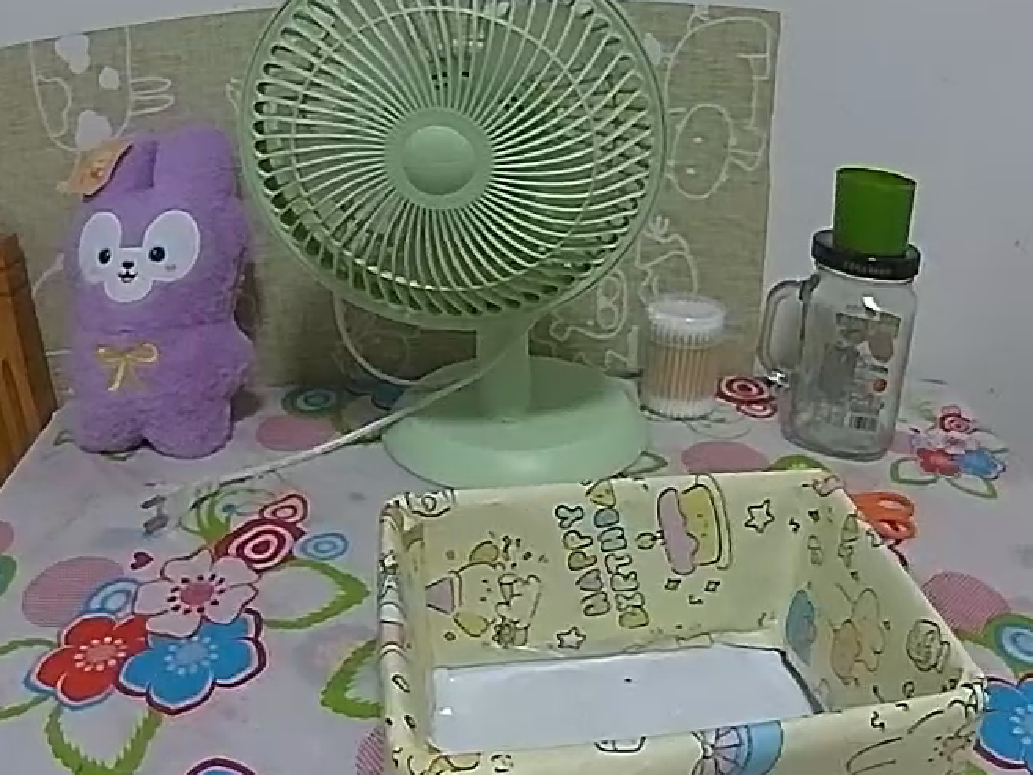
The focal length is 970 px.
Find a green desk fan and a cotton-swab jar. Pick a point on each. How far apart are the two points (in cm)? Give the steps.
Green desk fan: pixel (448, 106), depth: about 42.6 cm
Cotton-swab jar: pixel (684, 326), depth: about 63.5 cm
Difference across the image: about 17.2 cm
Depth difference = 63.5 - 42.6 = 20.9 cm
Distance = sqrt(difference across the image^2 + depth difference^2) = sqrt(17.2^2 + 20.9^2) = 27.1 cm
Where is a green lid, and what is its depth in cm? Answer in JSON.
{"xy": [876, 205], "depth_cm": 52.6}
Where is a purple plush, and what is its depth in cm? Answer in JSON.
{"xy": [161, 354], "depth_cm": 60.9}
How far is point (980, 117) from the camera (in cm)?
61.8
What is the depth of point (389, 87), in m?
0.43
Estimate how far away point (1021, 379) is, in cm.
73.6
